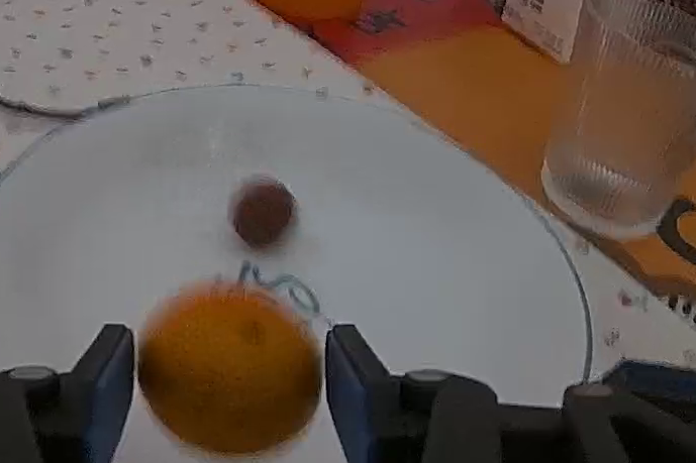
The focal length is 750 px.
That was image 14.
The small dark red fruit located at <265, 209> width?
2.4 cm
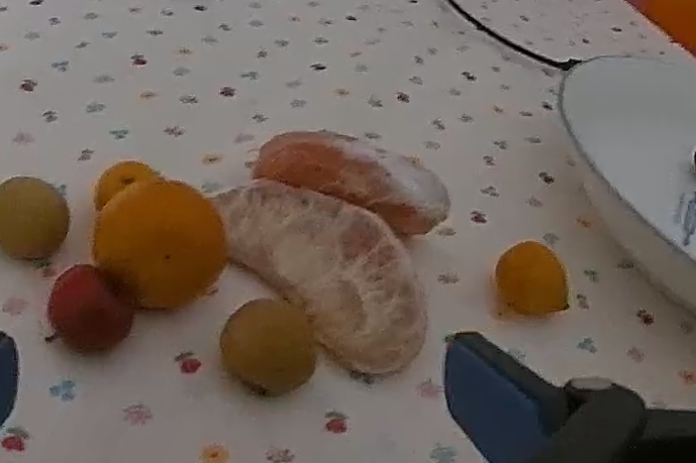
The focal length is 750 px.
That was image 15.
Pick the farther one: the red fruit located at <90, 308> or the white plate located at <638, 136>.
The white plate
